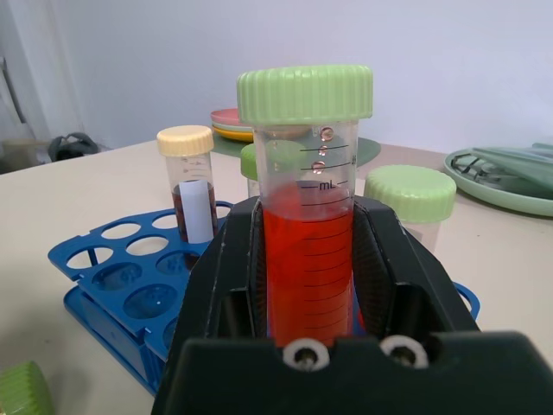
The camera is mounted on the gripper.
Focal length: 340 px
### Let me know the depth of the surface at x=498, y=165.
About 413 mm.

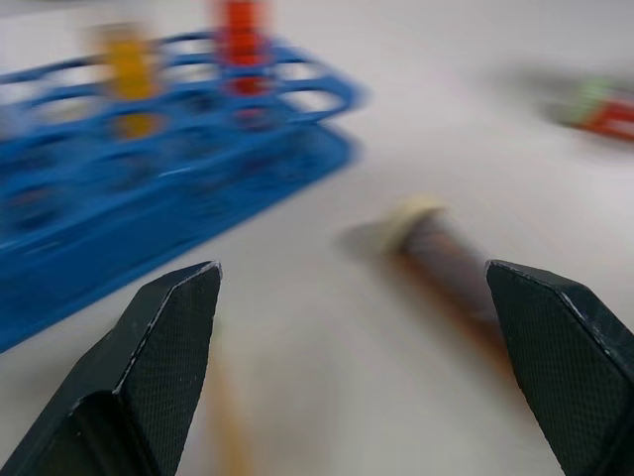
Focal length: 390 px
### Let me know the depth of the surface at x=337, y=82.
About 225 mm.

